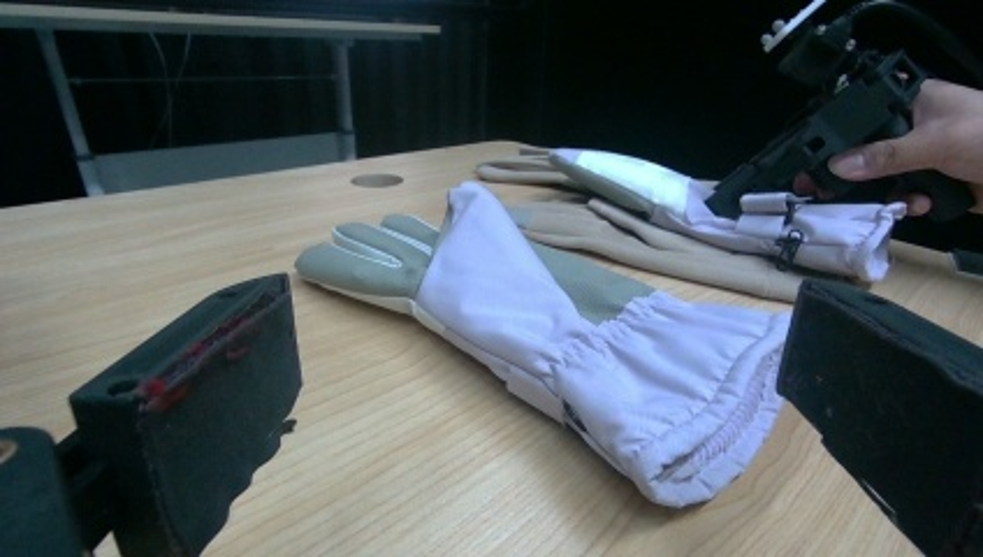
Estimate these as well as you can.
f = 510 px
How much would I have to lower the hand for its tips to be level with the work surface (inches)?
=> roughly 3.1 in
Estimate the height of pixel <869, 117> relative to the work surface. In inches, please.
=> roughly 3.9 in
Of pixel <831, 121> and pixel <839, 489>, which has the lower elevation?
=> pixel <839, 489>
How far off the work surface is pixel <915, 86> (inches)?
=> roughly 4.6 in
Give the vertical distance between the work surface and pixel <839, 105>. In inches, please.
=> roughly 4.1 in
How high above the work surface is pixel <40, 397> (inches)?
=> roughly 0.0 in
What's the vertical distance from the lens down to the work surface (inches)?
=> roughly 5.3 in
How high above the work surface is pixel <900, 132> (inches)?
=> roughly 3.6 in
